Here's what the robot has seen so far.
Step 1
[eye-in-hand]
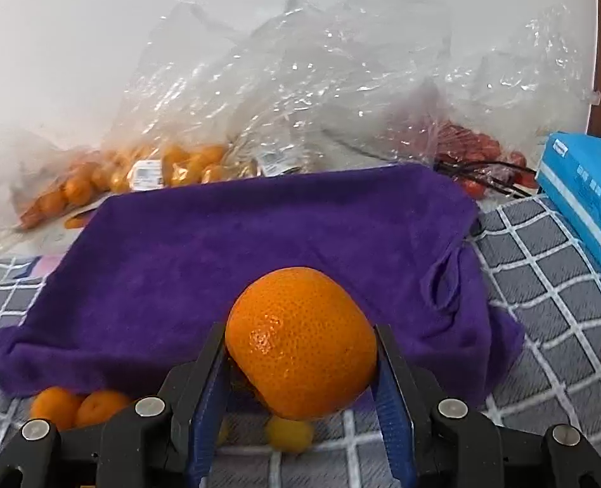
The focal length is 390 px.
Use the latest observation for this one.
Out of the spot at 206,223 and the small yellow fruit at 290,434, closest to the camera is the small yellow fruit at 290,434.
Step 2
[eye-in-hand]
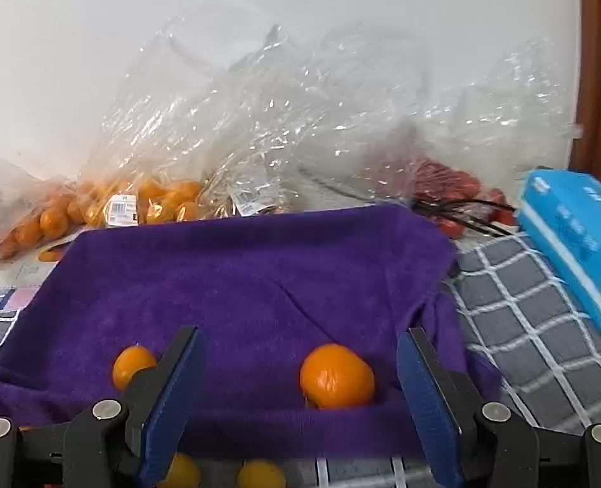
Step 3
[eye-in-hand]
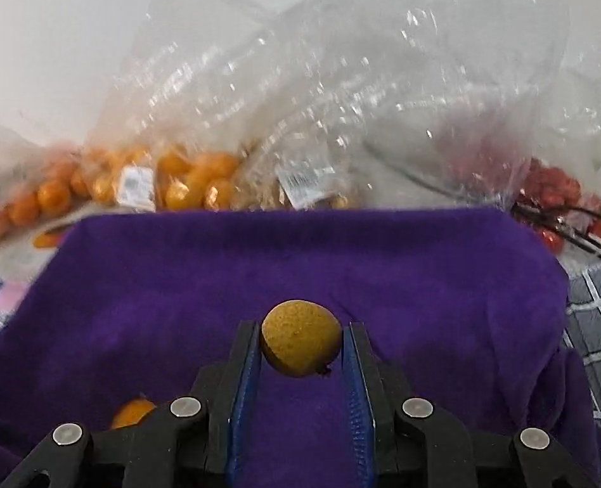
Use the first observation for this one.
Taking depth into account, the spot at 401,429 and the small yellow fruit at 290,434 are 14 centimetres apart.
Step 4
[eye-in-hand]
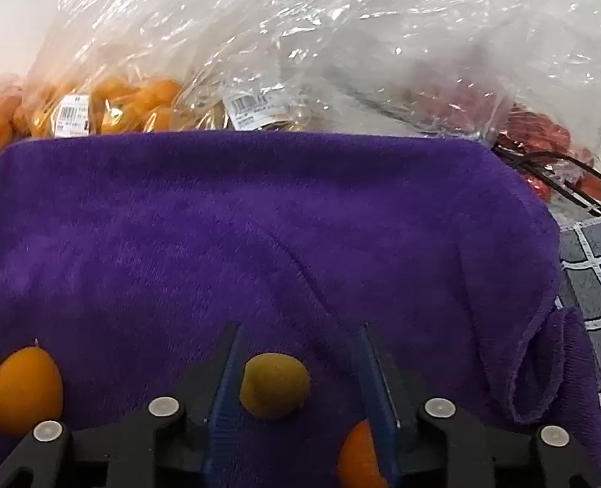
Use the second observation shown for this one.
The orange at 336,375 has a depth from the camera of 21 centimetres.
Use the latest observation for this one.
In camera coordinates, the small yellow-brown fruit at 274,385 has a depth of 13 centimetres.
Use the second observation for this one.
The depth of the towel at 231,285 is 33 centimetres.
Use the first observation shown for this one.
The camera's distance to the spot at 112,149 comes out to 47 centimetres.
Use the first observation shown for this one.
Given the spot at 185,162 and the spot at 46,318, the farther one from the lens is the spot at 185,162.
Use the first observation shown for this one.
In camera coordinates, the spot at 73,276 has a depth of 31 centimetres.
